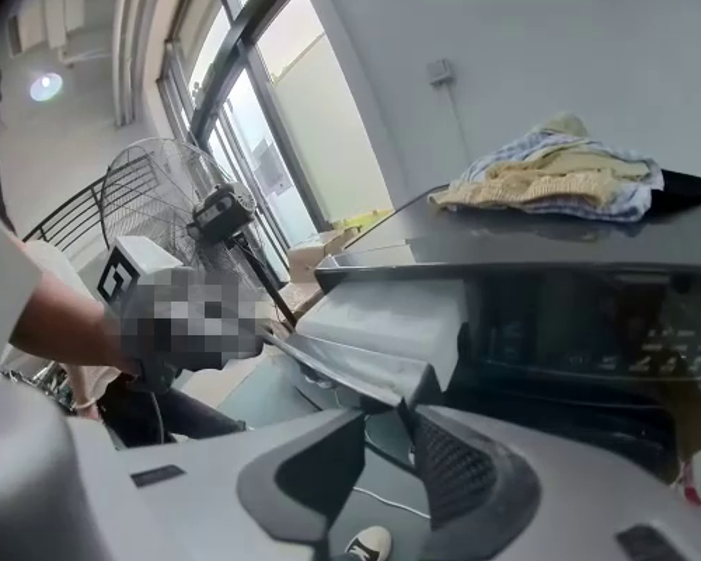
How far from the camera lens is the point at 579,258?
8.2 cm

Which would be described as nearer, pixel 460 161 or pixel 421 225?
pixel 421 225

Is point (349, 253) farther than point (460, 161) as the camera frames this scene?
No

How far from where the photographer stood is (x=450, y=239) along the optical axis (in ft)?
0.608

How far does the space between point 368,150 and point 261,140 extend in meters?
1.165

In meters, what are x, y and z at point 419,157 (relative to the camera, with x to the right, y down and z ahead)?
(0.264, -0.507, 0.779)

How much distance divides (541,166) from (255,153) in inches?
92.45

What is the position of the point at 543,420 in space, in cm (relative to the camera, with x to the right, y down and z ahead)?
(17.2, 12.5, 11.8)

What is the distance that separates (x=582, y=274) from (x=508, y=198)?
0.115 m

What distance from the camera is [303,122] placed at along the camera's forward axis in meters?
1.408

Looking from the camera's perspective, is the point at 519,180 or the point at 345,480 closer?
the point at 345,480

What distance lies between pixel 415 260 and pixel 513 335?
0.102 m

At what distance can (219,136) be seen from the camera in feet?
6.682

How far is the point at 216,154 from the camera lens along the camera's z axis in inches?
92.23

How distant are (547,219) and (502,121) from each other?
68.5 centimetres

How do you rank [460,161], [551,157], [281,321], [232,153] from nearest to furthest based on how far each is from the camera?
[551,157] < [460,161] < [281,321] < [232,153]

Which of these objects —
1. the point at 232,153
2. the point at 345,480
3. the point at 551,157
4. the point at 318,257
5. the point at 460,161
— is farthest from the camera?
the point at 232,153

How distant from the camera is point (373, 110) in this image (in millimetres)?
776

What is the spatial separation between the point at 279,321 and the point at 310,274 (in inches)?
16.26

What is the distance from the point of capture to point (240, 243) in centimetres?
78.1

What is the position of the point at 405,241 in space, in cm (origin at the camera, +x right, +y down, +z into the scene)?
(6.1, -4.4, 23.2)

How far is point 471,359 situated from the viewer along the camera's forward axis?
0.542 ft

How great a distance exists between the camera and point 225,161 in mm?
2305
